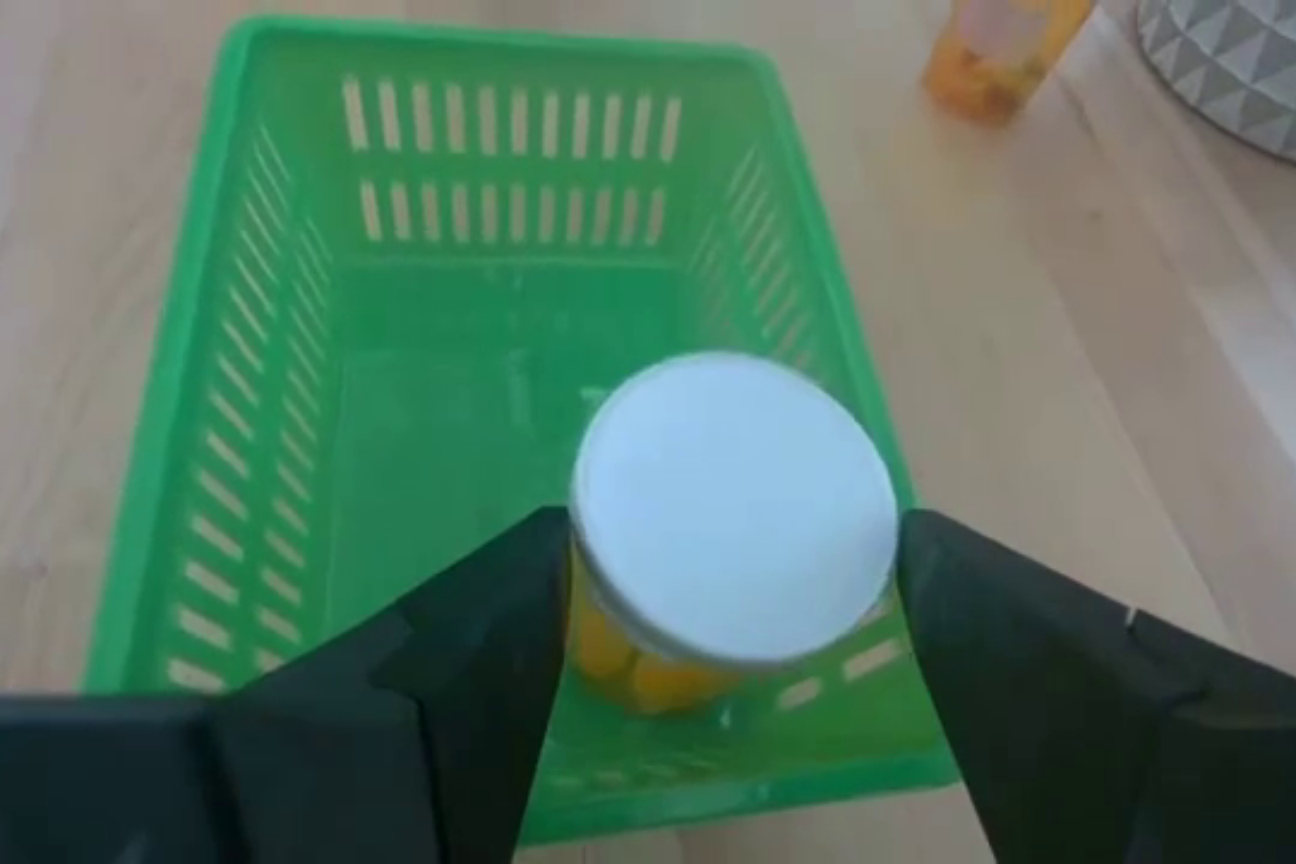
[INFO] estimated depth of the white cap seen at (733, 502): 10.6 cm.
[INFO] true width of the white cap seen at (733, 502): 4.5 cm.
